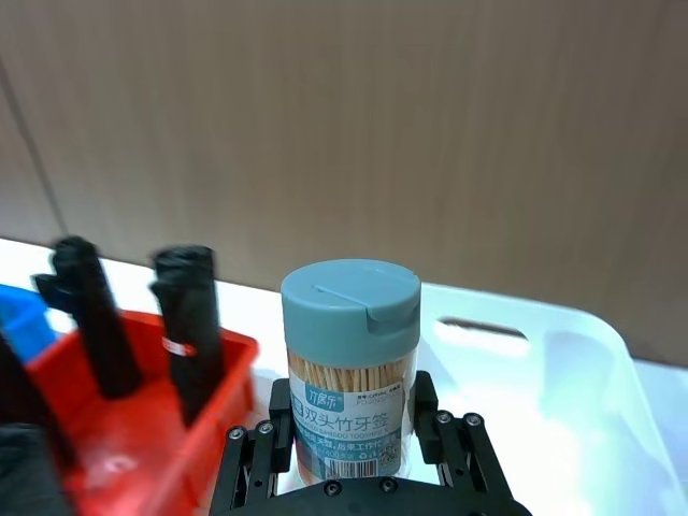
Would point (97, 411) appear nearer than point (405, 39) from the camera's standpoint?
No

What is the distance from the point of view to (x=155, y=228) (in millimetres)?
565

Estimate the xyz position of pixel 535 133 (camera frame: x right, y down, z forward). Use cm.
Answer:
(17.0, -11.0, 37.0)

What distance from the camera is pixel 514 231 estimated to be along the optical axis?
42.1 cm

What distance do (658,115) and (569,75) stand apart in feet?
0.253

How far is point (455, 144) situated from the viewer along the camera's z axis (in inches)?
15.58

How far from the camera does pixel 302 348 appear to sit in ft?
0.415

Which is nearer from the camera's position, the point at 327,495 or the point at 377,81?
the point at 327,495

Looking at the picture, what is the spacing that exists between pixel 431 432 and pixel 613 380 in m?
0.247

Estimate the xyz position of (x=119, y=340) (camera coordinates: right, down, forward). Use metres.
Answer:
(-0.200, 0.074, 0.379)

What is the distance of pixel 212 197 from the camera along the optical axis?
511 millimetres

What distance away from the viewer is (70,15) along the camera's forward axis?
445mm

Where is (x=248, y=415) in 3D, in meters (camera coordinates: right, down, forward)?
(-0.087, 0.146, 0.392)

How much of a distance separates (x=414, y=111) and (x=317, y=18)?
11.9 cm

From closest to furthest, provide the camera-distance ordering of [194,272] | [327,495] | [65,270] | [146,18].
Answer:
1. [327,495]
2. [194,272]
3. [65,270]
4. [146,18]

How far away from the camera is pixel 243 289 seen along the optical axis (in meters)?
0.568

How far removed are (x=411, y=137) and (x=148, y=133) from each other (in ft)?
1.003

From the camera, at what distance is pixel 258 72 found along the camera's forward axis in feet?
1.364

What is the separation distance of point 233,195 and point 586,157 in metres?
0.367

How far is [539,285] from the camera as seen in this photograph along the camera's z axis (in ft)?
1.452

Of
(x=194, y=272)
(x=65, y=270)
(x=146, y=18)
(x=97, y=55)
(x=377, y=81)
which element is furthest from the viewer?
(x=97, y=55)

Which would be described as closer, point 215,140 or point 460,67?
point 460,67

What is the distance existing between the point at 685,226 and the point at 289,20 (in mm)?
399
